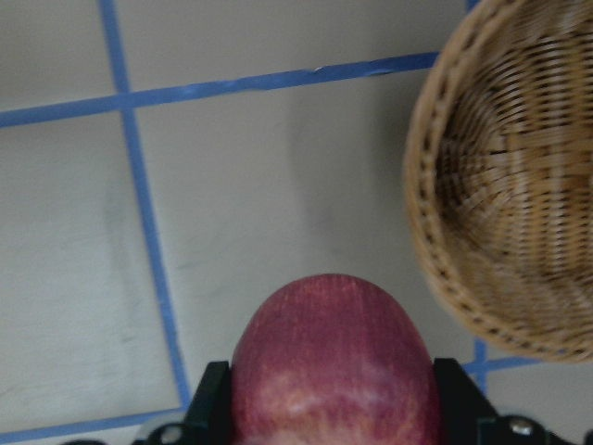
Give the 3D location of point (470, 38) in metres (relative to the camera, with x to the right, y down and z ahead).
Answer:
(0.091, -0.098, 0.228)

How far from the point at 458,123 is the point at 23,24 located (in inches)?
11.34

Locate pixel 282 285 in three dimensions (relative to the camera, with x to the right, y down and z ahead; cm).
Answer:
(-1.2, 4.6, 32.0)

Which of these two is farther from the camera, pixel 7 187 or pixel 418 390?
pixel 7 187

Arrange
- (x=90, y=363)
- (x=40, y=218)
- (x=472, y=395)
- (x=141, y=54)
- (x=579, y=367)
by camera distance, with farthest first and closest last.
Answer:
(x=579, y=367) > (x=90, y=363) > (x=40, y=218) > (x=141, y=54) > (x=472, y=395)

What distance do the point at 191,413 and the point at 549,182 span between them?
0.951 feet

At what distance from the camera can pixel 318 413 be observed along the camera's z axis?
0.130 m

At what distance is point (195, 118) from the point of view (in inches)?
11.34

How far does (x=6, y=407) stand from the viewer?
1.085 ft

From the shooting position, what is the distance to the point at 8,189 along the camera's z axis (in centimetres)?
29.2

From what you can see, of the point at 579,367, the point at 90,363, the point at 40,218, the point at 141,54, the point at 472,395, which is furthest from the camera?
the point at 579,367

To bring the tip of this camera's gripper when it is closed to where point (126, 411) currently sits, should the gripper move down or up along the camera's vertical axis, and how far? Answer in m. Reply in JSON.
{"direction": "down", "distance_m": 0.090}

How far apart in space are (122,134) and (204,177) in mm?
60

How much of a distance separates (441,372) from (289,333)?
52 mm

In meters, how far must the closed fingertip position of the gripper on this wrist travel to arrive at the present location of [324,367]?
0.026

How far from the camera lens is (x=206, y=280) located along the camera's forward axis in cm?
31.5

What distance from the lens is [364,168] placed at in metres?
0.302

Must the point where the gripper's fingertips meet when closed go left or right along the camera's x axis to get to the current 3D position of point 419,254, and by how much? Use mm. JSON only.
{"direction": "right", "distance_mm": 59}

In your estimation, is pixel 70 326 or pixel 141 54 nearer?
pixel 141 54

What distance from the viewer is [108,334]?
1.053 feet

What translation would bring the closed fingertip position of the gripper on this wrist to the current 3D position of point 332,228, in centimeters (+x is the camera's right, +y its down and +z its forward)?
(1.3, -5.3, 15.1)

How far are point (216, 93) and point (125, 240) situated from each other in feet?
0.398

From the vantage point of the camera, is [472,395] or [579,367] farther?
[579,367]

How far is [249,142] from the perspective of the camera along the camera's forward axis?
11.56 inches

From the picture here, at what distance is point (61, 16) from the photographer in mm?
269

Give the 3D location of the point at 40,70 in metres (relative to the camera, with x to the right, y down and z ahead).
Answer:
(-0.166, -0.098, 0.276)

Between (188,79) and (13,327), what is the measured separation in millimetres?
222
